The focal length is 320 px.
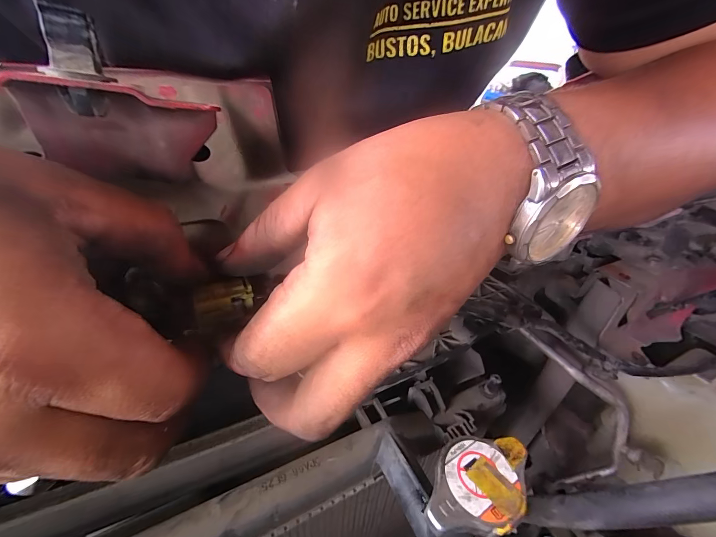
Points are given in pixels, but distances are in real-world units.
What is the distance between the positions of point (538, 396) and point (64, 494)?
486 mm

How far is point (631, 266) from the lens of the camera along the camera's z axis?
0.328 meters

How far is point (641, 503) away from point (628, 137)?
21.7 cm

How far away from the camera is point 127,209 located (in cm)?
10.4

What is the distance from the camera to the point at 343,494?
0.260 metres

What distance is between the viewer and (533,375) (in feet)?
1.455

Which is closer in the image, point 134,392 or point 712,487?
point 134,392

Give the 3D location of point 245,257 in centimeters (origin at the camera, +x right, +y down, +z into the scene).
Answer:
(-4.7, -0.5, 13.3)

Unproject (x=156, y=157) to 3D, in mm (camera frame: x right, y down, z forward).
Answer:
(-82, -45, 130)

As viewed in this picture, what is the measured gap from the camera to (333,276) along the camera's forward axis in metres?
0.092

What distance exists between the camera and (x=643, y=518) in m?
0.192

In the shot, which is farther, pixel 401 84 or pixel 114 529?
pixel 114 529

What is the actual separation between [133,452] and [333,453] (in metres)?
0.175

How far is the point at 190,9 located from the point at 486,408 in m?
0.366

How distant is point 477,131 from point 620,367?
1.023ft

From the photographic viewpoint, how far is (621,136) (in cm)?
12.0

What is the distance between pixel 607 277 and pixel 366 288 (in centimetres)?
33.9

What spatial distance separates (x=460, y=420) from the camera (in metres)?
0.295

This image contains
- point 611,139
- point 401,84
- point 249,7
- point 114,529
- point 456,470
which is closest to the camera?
point 611,139

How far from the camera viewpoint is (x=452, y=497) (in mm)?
153

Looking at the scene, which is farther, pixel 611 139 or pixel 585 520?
pixel 585 520

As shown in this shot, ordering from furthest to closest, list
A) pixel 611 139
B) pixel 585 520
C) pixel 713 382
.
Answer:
pixel 713 382, pixel 585 520, pixel 611 139

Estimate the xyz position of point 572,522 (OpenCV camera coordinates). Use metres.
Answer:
(0.152, 0.180, 0.225)
